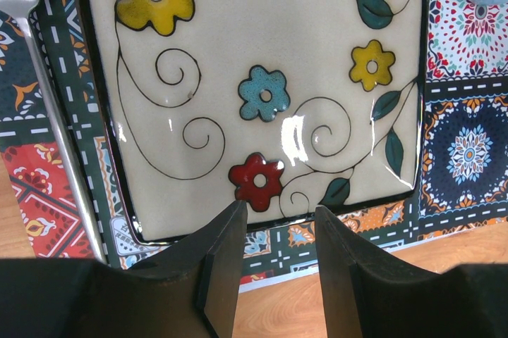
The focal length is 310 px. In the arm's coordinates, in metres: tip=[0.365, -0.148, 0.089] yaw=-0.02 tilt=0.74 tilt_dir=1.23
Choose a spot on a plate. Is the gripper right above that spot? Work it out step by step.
Plate: pixel (261, 98)
Where the gripper would land: (255, 183)
Offset right in the image ≈ 0.004 m
Offset up in the image ≈ 0.057 m
Image right, in the arm's axes = (cos(yaw), sin(yaw)) = (cos(-0.02), sin(-0.02)) = (1.000, -0.020)
Image up, in the arm's axes = (-sin(yaw), cos(yaw)) = (0.020, 1.000)
Move = offset right * image right + offset up * image up = 0.004 * (1.000, -0.020) + 0.057 * (0.020, 1.000) = (0.005, 0.057) m
New position = tip + move = (0.365, -0.148) + (0.005, 0.057) = (0.370, -0.091) m
Length of the move = sqrt(0.005^2 + 0.057^2) = 0.057 m
Lined up (within 0.02 m)? 0.057 >= 0.02, so no
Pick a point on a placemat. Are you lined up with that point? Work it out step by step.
Placemat: pixel (485, 38)
Where the gripper would land: (255, 183)
Offset right in the image ≈ 0.193 m
Offset up in the image ≈ 0.112 m
Image right, in the arm's axes = (cos(yaw), sin(yaw)) = (cos(-0.02), sin(-0.02)) = (1.000, -0.020)
Image up, in the arm's axes = (-sin(yaw), cos(yaw)) = (0.020, 1.000)
Move = offset right * image right + offset up * image up = 0.193 * (1.000, -0.020) + 0.112 * (0.020, 1.000) = (0.195, 0.108) m
New position = tip + move = (0.365, -0.148) + (0.195, 0.108) = (0.560, -0.040) m
Length of the move = sqrt(0.195^2 + 0.108^2) = 0.223 m
Lined up (within 0.02 m)? 0.223 >= 0.02, so no
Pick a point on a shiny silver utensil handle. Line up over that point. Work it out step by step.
Shiny silver utensil handle: pixel (78, 186)
Where the gripper would land: (255, 183)
Offset right in the image ≈ -0.109 m
Offset up in the image ≈ 0.002 m
Image right, in the arm's axes = (cos(yaw), sin(yaw)) = (cos(-0.02), sin(-0.02)) = (1.000, -0.020)
Image up, in the arm's axes = (-sin(yaw), cos(yaw)) = (0.020, 1.000)
Move = offset right * image right + offset up * image up = -0.109 * (1.000, -0.020) + 0.002 * (0.020, 1.000) = (-0.109, 0.004) m
New position = tip + move = (0.365, -0.148) + (-0.109, 0.004) = (0.256, -0.144) m
Length of the move = sqrt((-0.109)^2 + 0.004^2) = 0.109 m
Lined up already (within 0.02 m)? 0.109 >= 0.02, so no
